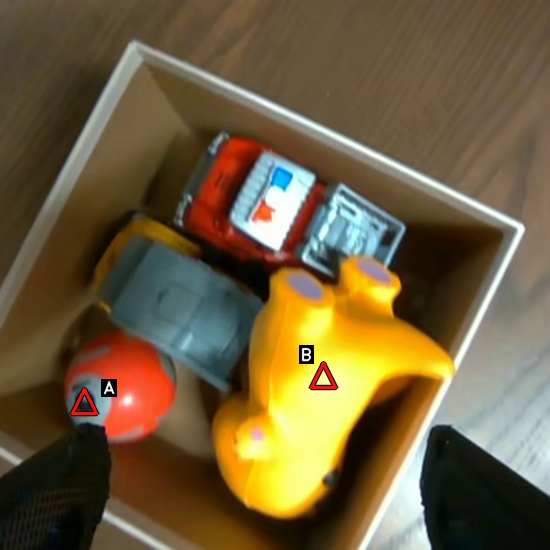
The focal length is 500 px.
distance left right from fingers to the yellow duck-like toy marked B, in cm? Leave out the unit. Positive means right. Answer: 2.6
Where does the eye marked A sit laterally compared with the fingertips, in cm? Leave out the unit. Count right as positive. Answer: -8.1
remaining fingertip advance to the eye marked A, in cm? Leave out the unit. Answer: 11.4
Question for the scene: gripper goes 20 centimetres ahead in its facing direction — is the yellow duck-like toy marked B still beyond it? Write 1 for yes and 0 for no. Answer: 0
